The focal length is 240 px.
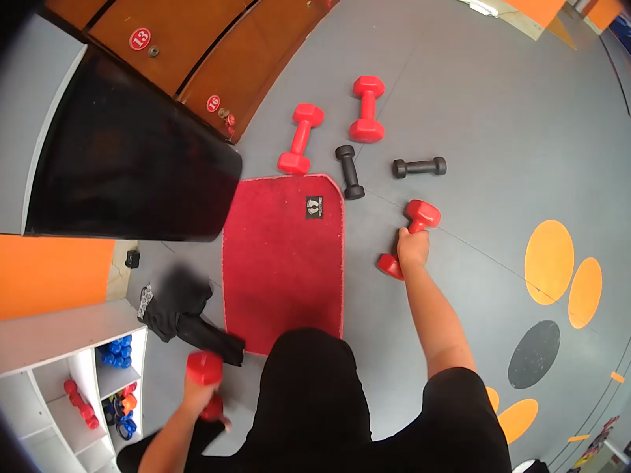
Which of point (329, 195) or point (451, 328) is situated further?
point (329, 195)

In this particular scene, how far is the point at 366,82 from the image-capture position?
1.935 feet

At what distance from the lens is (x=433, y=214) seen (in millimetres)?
554

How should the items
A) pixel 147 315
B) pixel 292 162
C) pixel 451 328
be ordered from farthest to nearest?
pixel 147 315 > pixel 292 162 > pixel 451 328

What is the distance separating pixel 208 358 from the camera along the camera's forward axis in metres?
0.45

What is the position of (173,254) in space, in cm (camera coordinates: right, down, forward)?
(-52.7, 6.4, 78.4)

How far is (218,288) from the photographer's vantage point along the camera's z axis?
28.74 inches

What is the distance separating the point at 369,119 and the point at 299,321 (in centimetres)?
59.9

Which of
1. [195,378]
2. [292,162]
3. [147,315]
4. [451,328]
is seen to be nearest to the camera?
[451,328]

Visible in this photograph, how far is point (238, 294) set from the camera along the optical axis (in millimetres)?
713

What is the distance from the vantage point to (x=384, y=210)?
0.66 metres

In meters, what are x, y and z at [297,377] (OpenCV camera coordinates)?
(-0.036, 0.256, 0.388)

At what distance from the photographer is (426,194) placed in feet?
2.08

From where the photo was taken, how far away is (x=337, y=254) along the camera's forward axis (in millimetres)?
664

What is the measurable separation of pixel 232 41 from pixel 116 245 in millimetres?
831

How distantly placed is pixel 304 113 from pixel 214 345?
2.557ft

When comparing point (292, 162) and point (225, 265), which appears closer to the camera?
point (292, 162)

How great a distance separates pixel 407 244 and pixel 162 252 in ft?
2.74

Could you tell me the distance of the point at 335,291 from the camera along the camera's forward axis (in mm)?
656

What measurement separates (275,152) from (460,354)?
2.266 feet

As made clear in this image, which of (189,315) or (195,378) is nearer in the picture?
(195,378)

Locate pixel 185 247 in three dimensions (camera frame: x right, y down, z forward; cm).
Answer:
(-46.2, 3.7, 76.9)

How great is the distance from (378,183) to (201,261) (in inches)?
24.22
